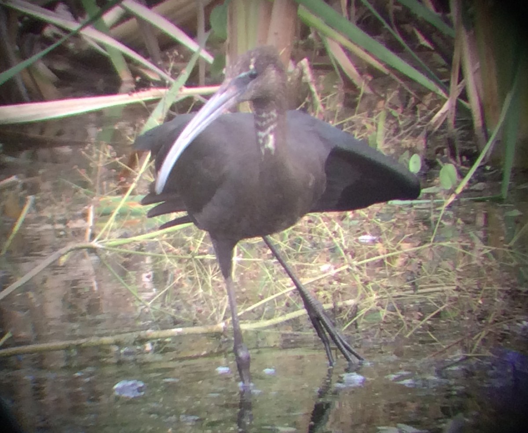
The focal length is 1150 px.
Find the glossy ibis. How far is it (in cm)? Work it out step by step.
Location: (262, 173)
Edges: (180, 115), (360, 358)
Size in the image = √((360 − 180)² + (358 − 115)²) = 302 px
Actual size ≈ 26.0 cm
Distance from the camera = focal length × actual size ÷ size in the image = 1150 × 26.0 ÷ 302 = 99.0 cm
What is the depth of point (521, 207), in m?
0.954
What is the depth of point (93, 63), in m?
0.991
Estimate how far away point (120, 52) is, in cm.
98.3
